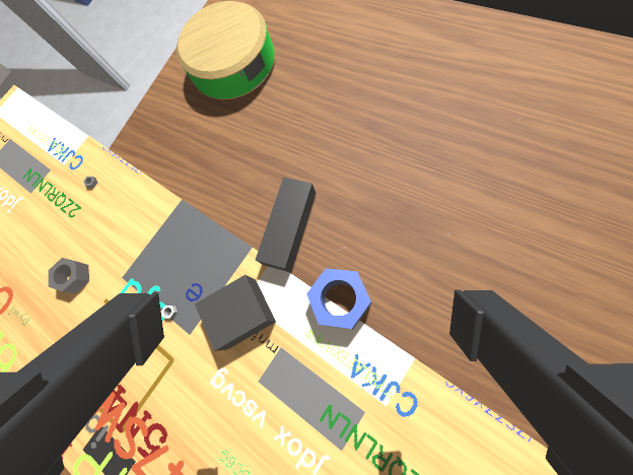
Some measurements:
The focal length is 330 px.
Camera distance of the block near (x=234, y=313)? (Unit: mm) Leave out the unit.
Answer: 233
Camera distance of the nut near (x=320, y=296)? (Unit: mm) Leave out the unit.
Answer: 229
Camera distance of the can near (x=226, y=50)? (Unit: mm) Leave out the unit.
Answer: 289
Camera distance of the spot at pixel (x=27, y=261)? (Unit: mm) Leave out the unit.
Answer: 301
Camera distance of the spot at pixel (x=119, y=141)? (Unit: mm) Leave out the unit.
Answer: 326
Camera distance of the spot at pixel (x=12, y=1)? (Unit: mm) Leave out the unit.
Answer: 1234
